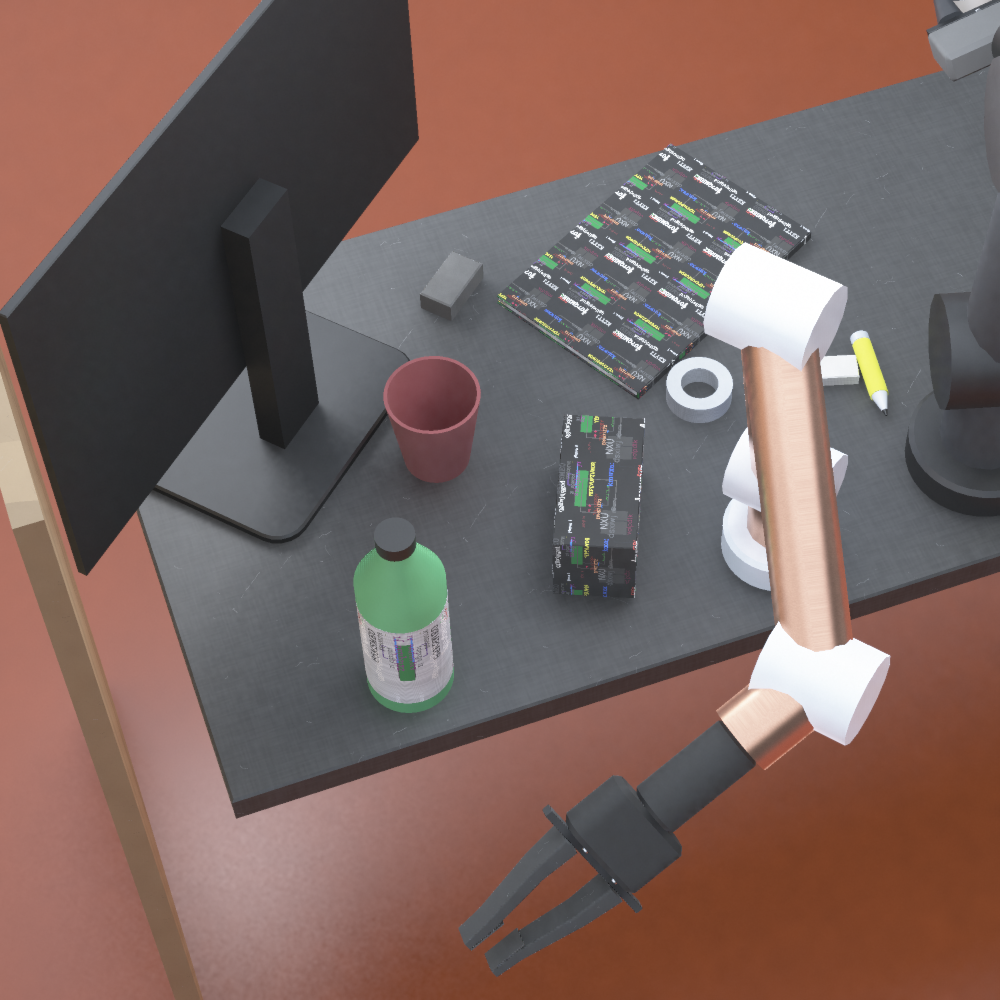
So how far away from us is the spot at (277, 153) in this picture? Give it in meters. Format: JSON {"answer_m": 1.9}
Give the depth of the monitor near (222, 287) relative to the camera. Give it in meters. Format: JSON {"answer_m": 1.9}
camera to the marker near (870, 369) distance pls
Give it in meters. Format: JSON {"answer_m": 2.1}
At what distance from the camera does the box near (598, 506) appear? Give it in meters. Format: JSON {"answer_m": 1.9}
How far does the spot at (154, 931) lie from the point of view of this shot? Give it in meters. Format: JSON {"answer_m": 2.0}
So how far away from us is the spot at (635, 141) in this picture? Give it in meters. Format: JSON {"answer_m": 3.1}
